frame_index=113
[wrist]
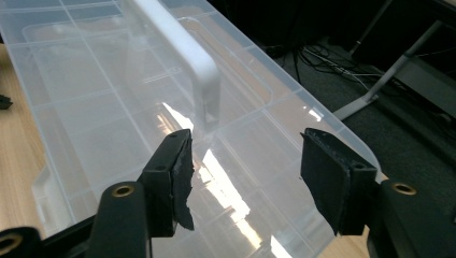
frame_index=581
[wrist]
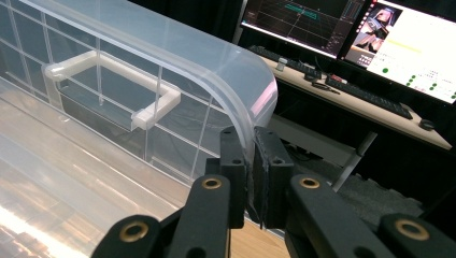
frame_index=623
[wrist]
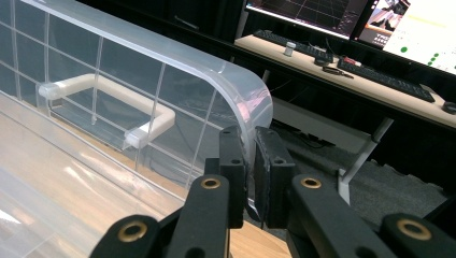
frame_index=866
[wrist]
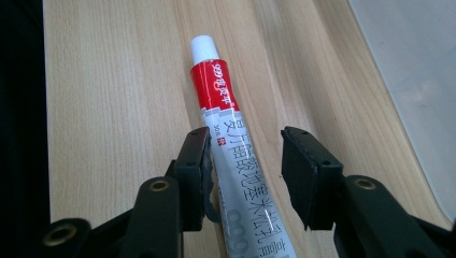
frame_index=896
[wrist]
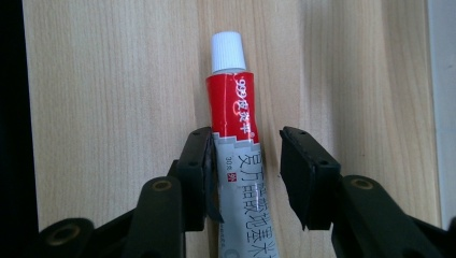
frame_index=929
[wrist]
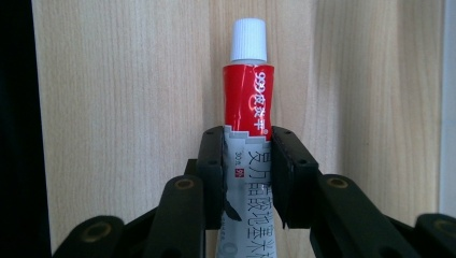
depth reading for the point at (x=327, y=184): 0.07 meters.
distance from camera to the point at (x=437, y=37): 0.11 meters.
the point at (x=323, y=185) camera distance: 0.07 meters.
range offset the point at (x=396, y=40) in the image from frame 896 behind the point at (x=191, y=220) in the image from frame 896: 0.04 meters.
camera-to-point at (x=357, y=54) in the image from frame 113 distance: 1.84 meters.
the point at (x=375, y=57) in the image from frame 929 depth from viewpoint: 0.11 meters.
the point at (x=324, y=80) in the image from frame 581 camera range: 1.23 meters.
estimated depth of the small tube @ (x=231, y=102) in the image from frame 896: 0.10 meters.
